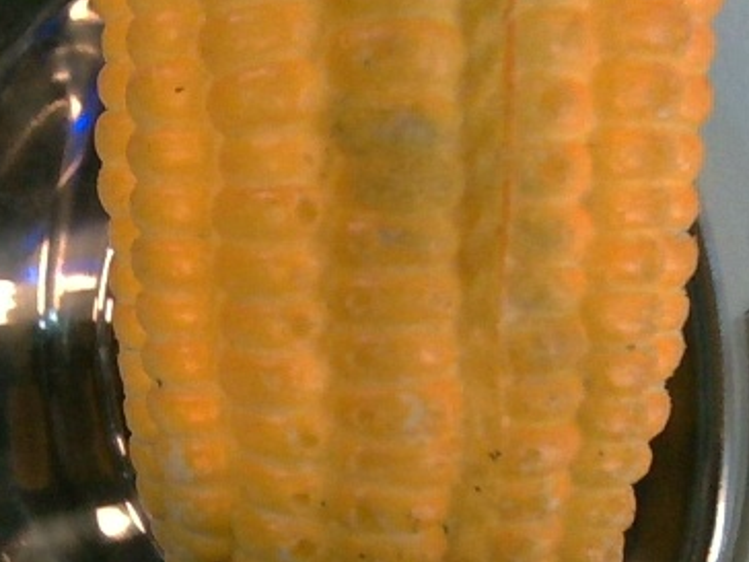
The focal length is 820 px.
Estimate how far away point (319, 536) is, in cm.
6.2
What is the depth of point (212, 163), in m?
0.06
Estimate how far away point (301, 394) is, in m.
0.06
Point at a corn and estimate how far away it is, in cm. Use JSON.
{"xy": [400, 145], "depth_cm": 5.7}
